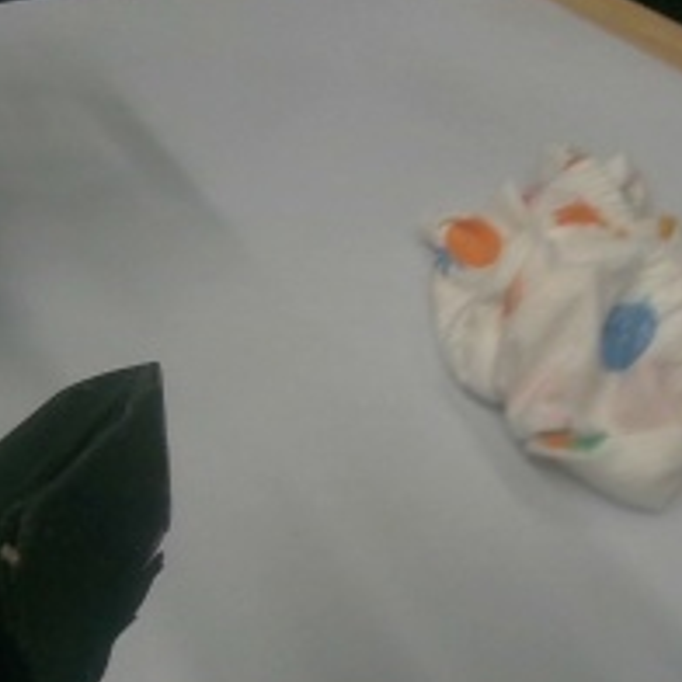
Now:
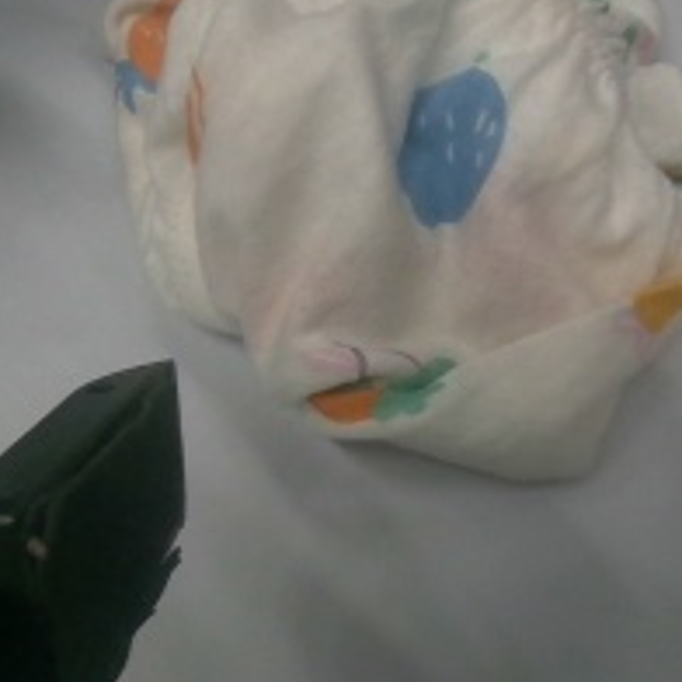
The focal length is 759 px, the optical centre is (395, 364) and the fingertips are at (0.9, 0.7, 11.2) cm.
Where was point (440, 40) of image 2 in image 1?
[628, 285]
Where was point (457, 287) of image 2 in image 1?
[616, 400]
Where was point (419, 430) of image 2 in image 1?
[587, 461]
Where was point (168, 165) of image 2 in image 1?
[485, 311]
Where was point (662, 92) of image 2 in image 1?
out of view
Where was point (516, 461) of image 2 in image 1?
[627, 491]
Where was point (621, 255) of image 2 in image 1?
out of view
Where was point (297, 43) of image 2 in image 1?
[568, 275]
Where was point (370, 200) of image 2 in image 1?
[587, 351]
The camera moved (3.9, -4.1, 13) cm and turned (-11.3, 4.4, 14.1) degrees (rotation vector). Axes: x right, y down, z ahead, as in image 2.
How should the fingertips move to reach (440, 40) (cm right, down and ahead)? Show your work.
Same point in image 1: (628, 285)
Lens distortion: small
Corrected for the turn = (628, 285) rotated by (11.3, -4.4, -14.1) degrees = (530, 83)
Parallax in x = 530 - 440 = 90 px
Pixels from centre = 530 - 395 = 135 px
Depth = (focal length * move right - pixels from centre * move ahead) / parallax = (759 * 3.9 - 135 * 13) / 90 = (2960.1 - 1755) / 90 = 1205.1 / 90 = 13.4 cm
Right of the camera = (x - centre x) * depth / focal length = (440 - 395) * 13.4 / 759 = 0.8 cm
Down from the camera = (y - centre y) * depth / focal length = (40 - 364) * 13.4 / 759 = -5.7 cm
From the fingertips = (right, down, depth) - fingertips = (0.8, -5.7, 13.4) - (0.9, 0.7, 11.2) = (-0.1, -6.4, 2.2) cm
Is that point where the fingertips would close? no
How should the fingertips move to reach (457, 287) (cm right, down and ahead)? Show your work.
Same point in image 1: (616, 400)
Lens distortion: small
Corrected for the turn = (616, 400) rotated by (11.3, -4.4, -14.1) degrees = (541, 204)
Parallax in x = 541 - 457 = 84 px
Pixels from centre = 541 - 395 = 146 px
Depth = (focal length * move right - pixels from centre * move ahead) / parallax = (759 * 3.9 - 146 * 13) / 84 = (2960.1 - 1898) / 84 = 1062.1 / 84 = 12.6 cm
Right of the camera = (x - centre x) * depth / focal length = (457 - 395) * 12.6 / 759 = 1.0 cm
Down from the camera = (y - centre y) * depth / focal length = (287 - 364) * 12.6 / 759 = -1.3 cm
From the fingertips = (right, down, depth) - fingertips = (1.0, -1.3, 12.6) - (0.9, 0.7, 11.2) = (0.1, -2.0, 1.4) cm
Is that point where the fingertips would close? no
